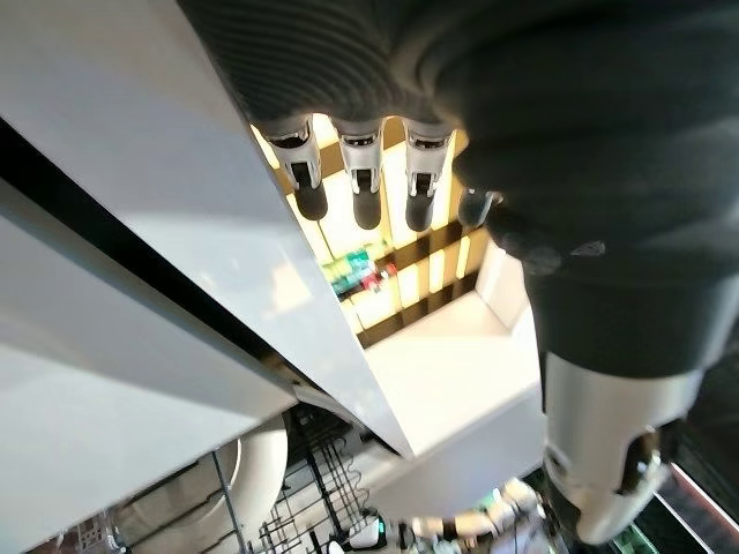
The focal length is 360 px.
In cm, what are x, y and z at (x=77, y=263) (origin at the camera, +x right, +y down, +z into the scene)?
(-8.6, -1.0, 10.5)

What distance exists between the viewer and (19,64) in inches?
2.72

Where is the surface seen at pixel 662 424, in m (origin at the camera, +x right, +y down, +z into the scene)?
(0.069, 0.030, 0.087)

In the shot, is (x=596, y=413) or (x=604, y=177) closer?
(x=604, y=177)

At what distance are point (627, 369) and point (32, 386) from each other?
18.9 centimetres

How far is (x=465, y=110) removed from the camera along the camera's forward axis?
6.0 cm

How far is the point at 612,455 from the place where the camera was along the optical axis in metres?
0.10

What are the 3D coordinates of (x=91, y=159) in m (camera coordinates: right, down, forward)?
(-0.069, -0.034, 0.088)

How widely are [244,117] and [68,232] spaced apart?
62 millimetres

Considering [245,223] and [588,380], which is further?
[245,223]

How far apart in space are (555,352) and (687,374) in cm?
2.5

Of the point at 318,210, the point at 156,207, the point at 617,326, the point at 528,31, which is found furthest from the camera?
the point at 318,210

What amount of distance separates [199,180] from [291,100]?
0.04 m

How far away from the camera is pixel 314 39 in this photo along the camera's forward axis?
0.209 ft

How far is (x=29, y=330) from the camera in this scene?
0.374 feet

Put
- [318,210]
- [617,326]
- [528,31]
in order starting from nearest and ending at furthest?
[528,31] → [617,326] → [318,210]

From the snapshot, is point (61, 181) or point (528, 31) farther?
point (61, 181)

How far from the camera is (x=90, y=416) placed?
161 millimetres

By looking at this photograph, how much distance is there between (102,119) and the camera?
0.273 ft

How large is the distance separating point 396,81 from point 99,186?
0.08 meters

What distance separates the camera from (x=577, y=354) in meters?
0.08

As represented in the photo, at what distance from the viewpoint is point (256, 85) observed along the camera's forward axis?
7.7 cm

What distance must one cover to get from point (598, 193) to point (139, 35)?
0.09 meters
